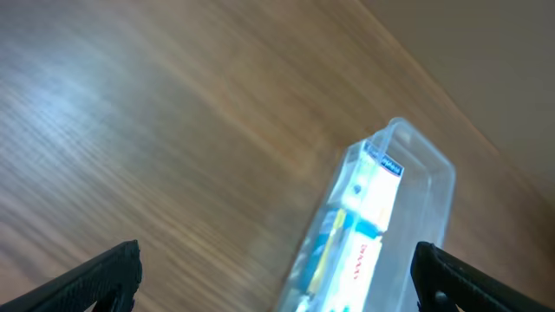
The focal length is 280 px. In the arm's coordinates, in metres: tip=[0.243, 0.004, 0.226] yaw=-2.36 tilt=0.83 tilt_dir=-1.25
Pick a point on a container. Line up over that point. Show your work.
Container: at (382, 212)
Going straight down, the gripper lands at: (179, 238)
Offset right in the image ~ 0.257 m
Offset up in the image ~ 0.034 m
Image right, in the arm's axes = (cos(yaw), sin(yaw)) = (cos(-2.36), sin(-2.36)) = (-0.710, -0.704)
Image up, in the arm's axes = (-sin(yaw), cos(yaw)) = (0.704, -0.710)
Move = offset right * image right + offset up * image up = 0.257 * (-0.710, -0.704) + 0.034 * (0.704, -0.710) = (-0.159, -0.205) m
Target = tip + move = (0.243, 0.004) + (-0.159, -0.205) = (0.084, -0.201) m
Length of the move = sqrt((-0.159)**2 + (-0.205)**2) = 0.259 m
Lined up to begin with (within 0.02 m)? 0.259 >= 0.02, so no
